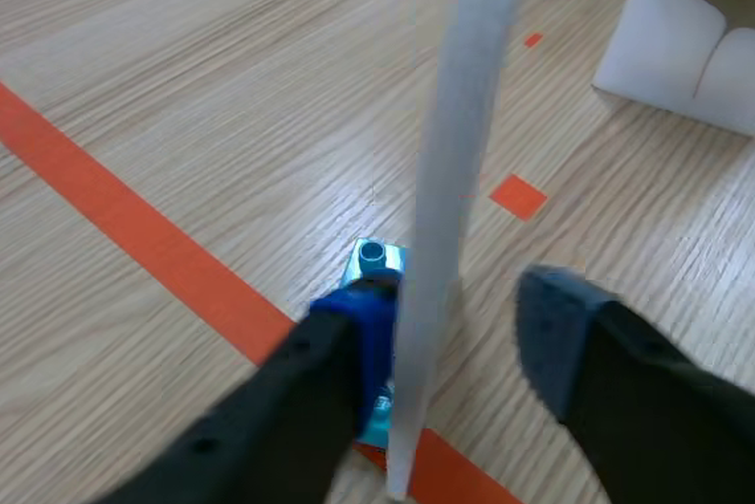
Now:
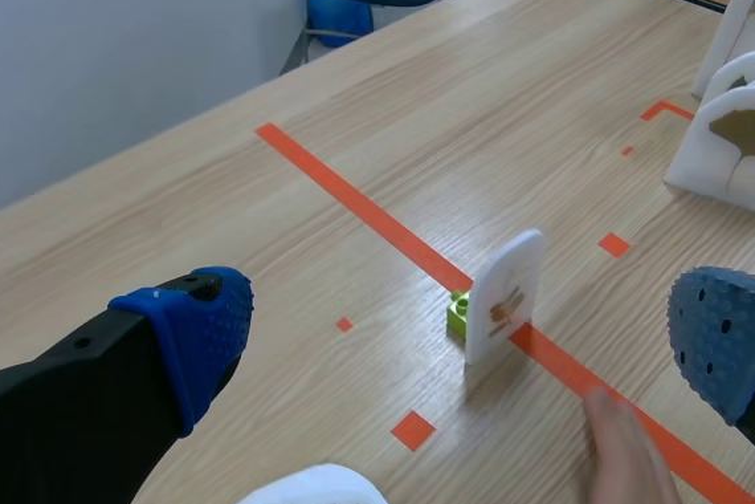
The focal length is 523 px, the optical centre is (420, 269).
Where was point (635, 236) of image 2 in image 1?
[552, 180]
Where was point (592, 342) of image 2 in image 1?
[485, 401]
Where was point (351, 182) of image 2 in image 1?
[29, 100]
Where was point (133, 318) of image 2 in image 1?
on the gripper
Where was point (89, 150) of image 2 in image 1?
out of view
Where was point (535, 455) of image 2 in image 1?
out of view
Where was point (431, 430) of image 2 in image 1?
out of view
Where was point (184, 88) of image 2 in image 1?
out of view
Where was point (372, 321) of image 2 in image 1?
[9, 399]
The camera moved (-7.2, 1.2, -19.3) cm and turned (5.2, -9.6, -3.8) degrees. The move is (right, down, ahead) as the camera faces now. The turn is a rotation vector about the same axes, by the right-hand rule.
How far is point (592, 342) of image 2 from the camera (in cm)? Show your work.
Match in image 1: (485, 401)
Lens distortion: small
Corrected for the turn = (485, 401) rotated by (-5.2, 9.6, 3.8) degrees = (569, 466)
Shift in y = 466 − 342 = 124 px
Pixels from centre = 466 − 269 = 197 px
Depth = (focal length × move down − pixels from centre × move ahead) / shift = (523 × 1.2 − 197 × (-19.3)) / 124 = (627.6 − (-3802.1)) / 124 = 4429.7 / 124 = 35.7 cm
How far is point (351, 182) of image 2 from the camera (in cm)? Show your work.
Match in image 1: (29, 100)
Lens distortion: small
Corrected for the turn = (29, 100) rotated by (-5.2, 9.6, 3.8) degrees = (168, 145)
Shift in x = 168 − 351 = -183 px
Pixels from centre = 168 − 420 = -252 px
Depth = (focal length × move right − pixels from centre × move ahead) / shift = (523 × (-7.2) − (-252) × (-19.3)) / (-183) = (-3765.6 − 4863.6) / (-183) = -8629.2 / (-183) = 47.2 cm
